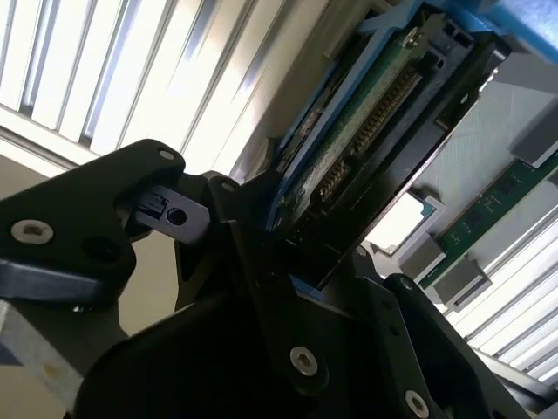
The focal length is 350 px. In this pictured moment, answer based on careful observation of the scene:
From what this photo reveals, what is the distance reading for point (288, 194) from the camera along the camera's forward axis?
143mm

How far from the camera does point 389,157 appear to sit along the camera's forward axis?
0.105 m

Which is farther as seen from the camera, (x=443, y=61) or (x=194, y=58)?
(x=194, y=58)

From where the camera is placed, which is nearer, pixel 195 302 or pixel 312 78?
pixel 195 302

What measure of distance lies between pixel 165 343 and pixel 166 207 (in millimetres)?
48

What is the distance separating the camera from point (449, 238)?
0.810ft

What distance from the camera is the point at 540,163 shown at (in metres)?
0.210

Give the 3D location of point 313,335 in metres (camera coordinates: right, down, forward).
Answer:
(0.008, 0.027, 0.073)

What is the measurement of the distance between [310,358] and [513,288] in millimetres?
291

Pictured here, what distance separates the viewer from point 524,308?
0.295 meters

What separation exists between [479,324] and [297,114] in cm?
25.0

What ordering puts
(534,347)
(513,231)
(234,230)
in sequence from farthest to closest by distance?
(534,347)
(513,231)
(234,230)

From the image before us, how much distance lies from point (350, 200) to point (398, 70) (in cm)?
4.4

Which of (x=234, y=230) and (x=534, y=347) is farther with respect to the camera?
(x=534, y=347)

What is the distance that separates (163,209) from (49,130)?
0.188 m

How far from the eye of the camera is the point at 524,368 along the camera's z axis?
334mm

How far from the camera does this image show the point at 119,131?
231mm

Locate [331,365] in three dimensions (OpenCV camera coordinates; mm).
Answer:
(12, 36, 78)

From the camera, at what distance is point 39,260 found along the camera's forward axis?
0.062m

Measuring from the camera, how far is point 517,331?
0.308m

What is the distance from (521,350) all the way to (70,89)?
0.431 m

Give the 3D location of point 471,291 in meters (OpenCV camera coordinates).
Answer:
(0.143, 0.062, 0.252)

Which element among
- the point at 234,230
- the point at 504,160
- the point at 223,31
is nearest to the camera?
the point at 234,230
